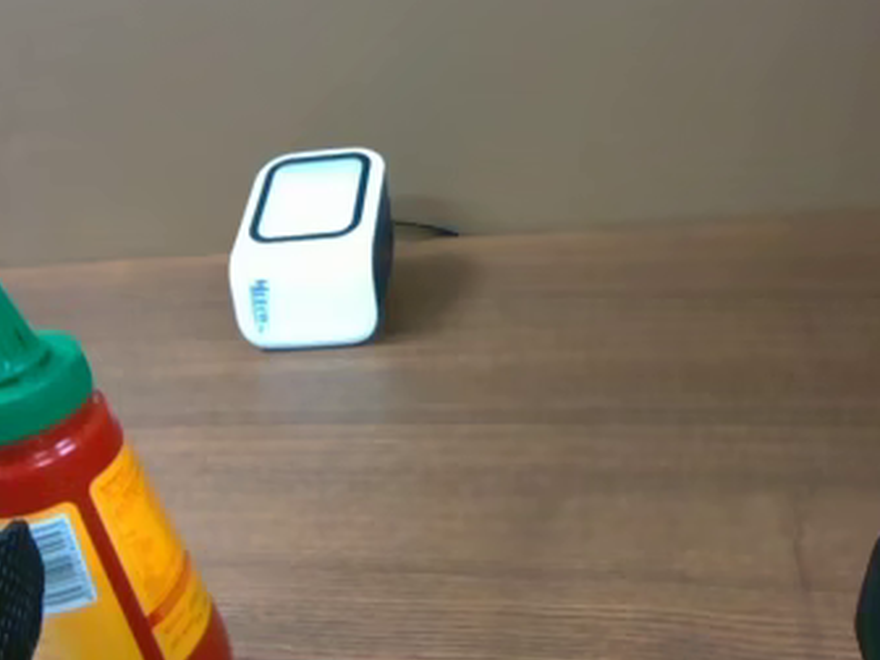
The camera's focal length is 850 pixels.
By how much, and which way, is the bottle at pixel [134, 648] off to the side of the gripper? Use inches. Just the number. Use signs: + is right.
-3.6

To point directly at the bottle at pixel [134, 648], which way does the arm need to shift in the wrist camera view, upward or downward?
down

Looking down the gripper's axis, how far ahead of the tips is the bottle at pixel [134, 648]? Use inches. Just the number.
4.1

